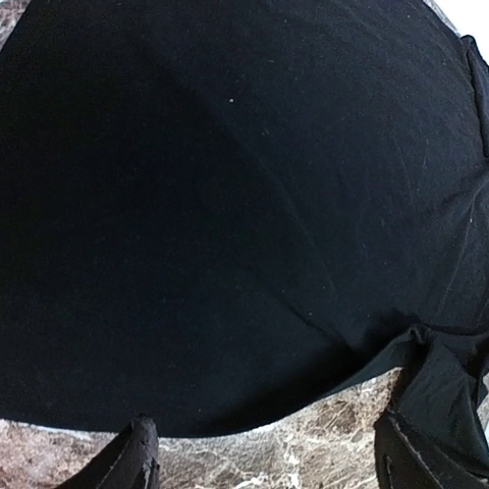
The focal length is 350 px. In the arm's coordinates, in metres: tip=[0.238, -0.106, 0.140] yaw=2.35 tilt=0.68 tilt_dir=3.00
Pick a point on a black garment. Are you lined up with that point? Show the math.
Black garment: at (223, 211)
Where the gripper would land if lowered vertically: (151, 332)
Offset right in the picture ≈ 0.051 m
Offset up in the picture ≈ 0.073 m
Picture right, in the arm's axes = (cos(yaw), sin(yaw)) = (cos(2.35), sin(2.35)) = (-0.703, 0.711)
Picture up, in the arm's axes = (-sin(yaw), cos(yaw)) = (-0.711, -0.703)
Move = offset right · picture right + offset up · picture up = 0.051 · (-0.703, 0.711) + 0.073 · (-0.711, -0.703) = (-0.088, -0.015) m
Goal = tip + move = (0.238, -0.106) + (-0.088, -0.015) = (0.150, -0.121) m
Length of the move = √((-0.088)² + (-0.015)²) = 0.089 m
Lined up (within 0.02 m)? 0.089 ≥ 0.02, so no
